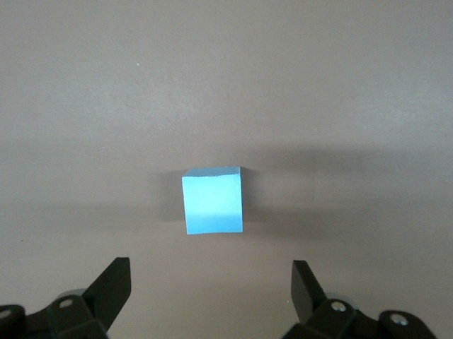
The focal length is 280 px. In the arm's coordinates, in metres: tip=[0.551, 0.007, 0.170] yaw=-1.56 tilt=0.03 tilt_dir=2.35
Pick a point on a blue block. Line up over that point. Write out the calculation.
Blue block: pixel (212, 200)
Going straight down, the gripper lands at: (221, 222)
Error right in the image ≈ -0.008 m
Error up in the image ≈ 0.022 m
Image right, in the arm's axes = (cos(yaw), sin(yaw)) = (cos(-1.56), sin(-1.56)) = (0.011, -1.000)
Image up, in the arm's axes = (-sin(yaw), cos(yaw)) = (1.000, 0.011)
Move = error right × image right + error up × image up = -0.008 × (0.011, -1.000) + 0.022 × (1.000, 0.011) = (0.022, 0.008) m
Goal = tip + move = (0.551, 0.007) + (0.022, 0.008) = (0.573, 0.015) m
Length of the move = √(0.022² + 0.008²) = 0.023 m
Lined up before the move (within 0.02 m)? 0.023 ≥ 0.02, so no
